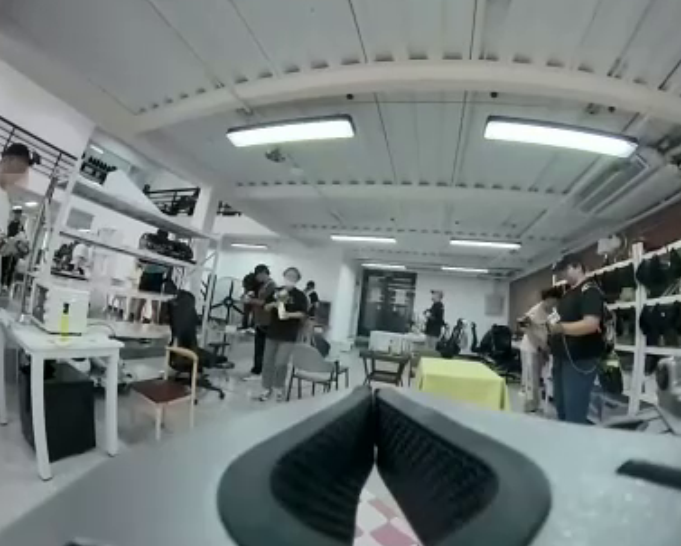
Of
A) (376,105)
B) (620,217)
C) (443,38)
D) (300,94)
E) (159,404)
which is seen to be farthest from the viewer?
(620,217)

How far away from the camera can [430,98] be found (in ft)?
6.05

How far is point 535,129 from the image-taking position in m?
1.42

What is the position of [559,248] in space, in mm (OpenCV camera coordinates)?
(3791, -393, 3855)

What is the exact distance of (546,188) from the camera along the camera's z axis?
9.016ft

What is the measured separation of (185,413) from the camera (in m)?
2.28

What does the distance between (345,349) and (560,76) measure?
4586mm

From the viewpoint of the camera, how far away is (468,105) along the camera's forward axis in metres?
1.82

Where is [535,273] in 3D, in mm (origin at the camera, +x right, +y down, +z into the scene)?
(3399, 49, 4061)

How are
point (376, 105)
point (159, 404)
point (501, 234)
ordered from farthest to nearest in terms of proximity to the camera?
point (501, 234) > point (376, 105) > point (159, 404)

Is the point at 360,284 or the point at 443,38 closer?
the point at 443,38

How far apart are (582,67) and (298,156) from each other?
288.4cm

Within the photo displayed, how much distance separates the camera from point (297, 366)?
2749mm

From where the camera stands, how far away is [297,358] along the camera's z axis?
274.5cm

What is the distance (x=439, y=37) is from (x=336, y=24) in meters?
0.66

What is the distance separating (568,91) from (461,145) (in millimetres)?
1195

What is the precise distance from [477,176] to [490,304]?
2424mm

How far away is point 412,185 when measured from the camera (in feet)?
11.12

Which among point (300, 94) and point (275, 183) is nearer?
point (300, 94)

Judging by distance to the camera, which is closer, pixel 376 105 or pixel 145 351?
pixel 376 105

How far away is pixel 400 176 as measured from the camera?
10.561 feet

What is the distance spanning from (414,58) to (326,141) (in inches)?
54.34

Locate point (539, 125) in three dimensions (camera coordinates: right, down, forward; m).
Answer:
(1.315, -0.990, 1.392)
